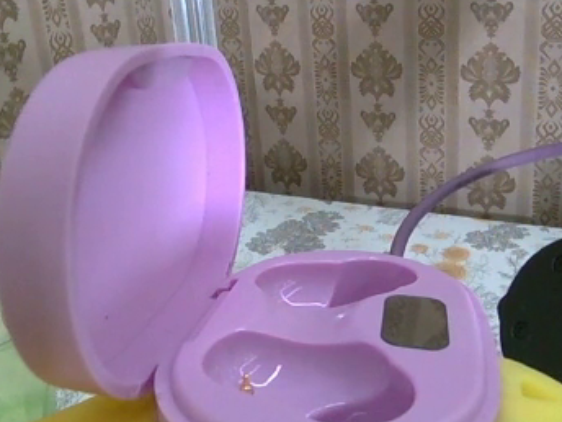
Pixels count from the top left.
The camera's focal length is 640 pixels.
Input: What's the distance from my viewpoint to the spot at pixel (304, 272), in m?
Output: 0.109 m
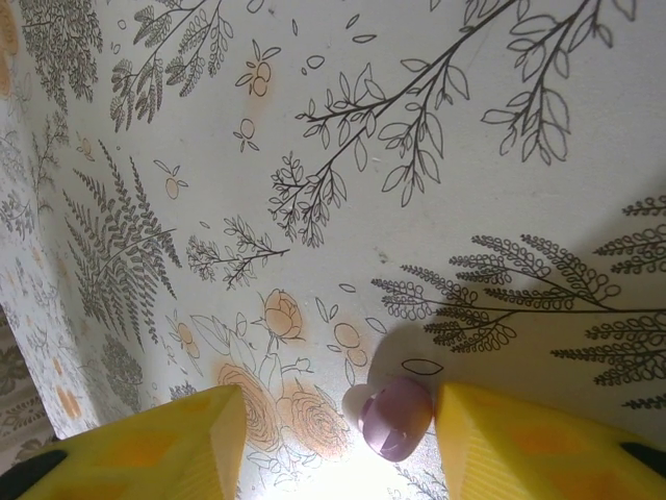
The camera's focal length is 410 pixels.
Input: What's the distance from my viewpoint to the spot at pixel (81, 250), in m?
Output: 0.239 m
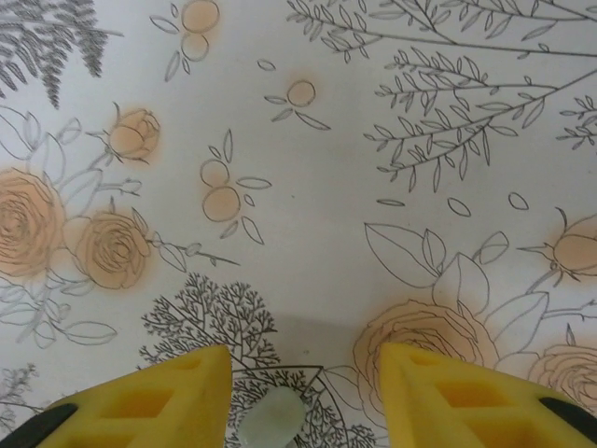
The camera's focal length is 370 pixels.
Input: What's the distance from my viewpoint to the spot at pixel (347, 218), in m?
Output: 0.109 m
